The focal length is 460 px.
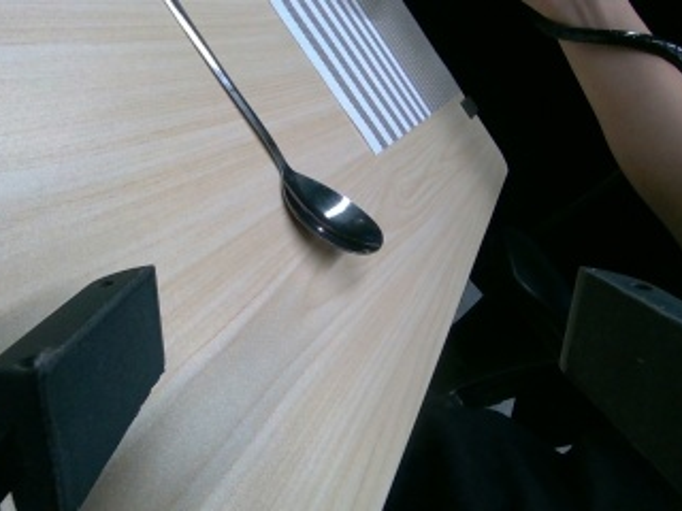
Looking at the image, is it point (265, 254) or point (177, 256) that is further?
point (265, 254)

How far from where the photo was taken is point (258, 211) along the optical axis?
0.180 metres

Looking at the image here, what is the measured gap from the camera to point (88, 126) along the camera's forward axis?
0.138 metres

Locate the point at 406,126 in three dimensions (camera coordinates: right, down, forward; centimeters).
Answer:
(4.7, -9.5, 34.2)

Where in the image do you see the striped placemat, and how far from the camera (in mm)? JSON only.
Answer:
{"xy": [371, 73], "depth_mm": 338}

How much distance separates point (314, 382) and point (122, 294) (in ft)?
0.324

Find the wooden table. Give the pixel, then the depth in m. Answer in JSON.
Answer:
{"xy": [28, 160], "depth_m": 0.119}

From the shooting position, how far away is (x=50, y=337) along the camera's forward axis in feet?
0.198

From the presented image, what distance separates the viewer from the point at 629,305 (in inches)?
3.24

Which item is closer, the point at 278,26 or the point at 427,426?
the point at 278,26

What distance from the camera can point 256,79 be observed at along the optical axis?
21.9cm

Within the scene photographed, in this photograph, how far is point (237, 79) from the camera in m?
0.207

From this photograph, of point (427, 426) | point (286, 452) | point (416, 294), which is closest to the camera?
point (286, 452)

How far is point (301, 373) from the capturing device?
6.26 inches

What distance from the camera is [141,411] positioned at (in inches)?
4.45

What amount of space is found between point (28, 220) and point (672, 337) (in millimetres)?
137

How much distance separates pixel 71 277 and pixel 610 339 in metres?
0.122

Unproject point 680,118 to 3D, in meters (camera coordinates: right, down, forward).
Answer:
(0.271, -0.110, 0.378)

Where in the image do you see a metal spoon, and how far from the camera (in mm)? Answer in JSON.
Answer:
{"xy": [329, 211], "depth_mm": 197}

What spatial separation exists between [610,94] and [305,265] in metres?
0.351
